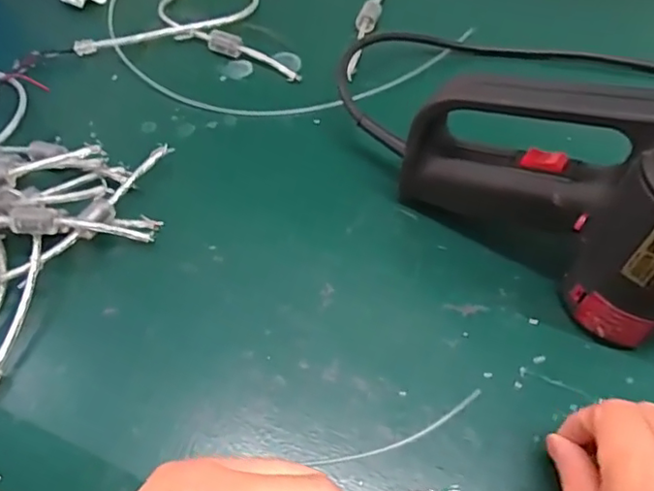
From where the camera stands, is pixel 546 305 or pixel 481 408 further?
pixel 546 305

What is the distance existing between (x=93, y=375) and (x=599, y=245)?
28.2 cm

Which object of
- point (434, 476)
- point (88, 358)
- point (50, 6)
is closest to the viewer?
point (434, 476)

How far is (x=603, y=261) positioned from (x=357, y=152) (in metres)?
0.179

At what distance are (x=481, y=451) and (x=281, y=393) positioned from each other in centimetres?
10.9

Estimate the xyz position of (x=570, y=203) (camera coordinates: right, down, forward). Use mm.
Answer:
(125, -20, 312)

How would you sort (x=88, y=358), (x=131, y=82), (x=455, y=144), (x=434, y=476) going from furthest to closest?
(x=131, y=82), (x=455, y=144), (x=88, y=358), (x=434, y=476)

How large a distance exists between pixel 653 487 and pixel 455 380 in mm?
117

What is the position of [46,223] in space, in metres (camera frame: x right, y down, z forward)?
(-0.170, -0.013, 0.338)

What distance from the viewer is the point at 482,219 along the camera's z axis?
377 mm

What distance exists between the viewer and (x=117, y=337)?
0.327 m

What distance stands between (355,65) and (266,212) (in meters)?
0.151

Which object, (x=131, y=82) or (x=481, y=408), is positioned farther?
(x=131, y=82)

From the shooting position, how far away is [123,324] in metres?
0.331

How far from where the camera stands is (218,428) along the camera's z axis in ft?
0.984

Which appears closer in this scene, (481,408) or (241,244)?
(481,408)

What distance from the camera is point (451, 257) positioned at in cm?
36.9

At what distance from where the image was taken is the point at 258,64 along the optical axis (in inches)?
18.48

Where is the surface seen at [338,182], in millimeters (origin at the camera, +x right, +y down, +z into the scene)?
(7, -42, 402)

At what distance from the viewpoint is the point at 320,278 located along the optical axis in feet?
1.167

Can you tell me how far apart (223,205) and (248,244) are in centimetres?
3.6

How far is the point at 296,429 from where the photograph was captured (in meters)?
0.300

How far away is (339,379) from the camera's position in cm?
31.8
